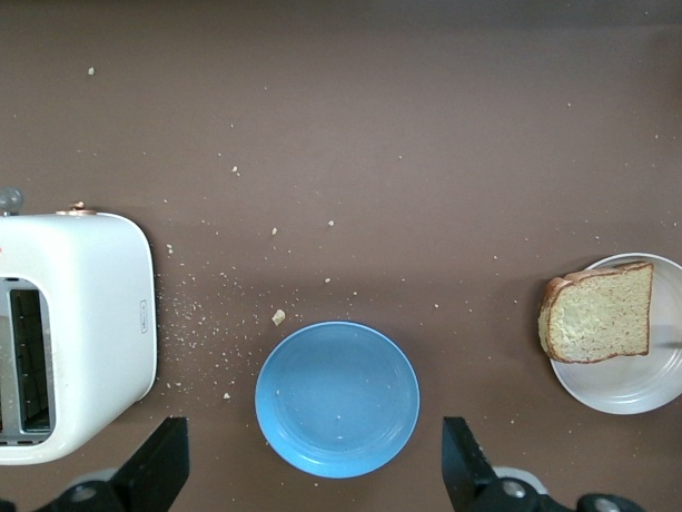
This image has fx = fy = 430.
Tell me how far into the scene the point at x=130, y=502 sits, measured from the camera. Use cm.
11.0 cm
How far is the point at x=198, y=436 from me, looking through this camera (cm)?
54.4 cm
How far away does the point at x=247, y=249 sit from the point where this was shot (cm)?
52.1 cm
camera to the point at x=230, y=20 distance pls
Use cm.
49.5 cm
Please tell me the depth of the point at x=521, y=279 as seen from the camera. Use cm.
52.3 cm
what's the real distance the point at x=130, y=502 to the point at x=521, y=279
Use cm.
49.7 cm
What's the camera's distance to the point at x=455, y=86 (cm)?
50.1 cm
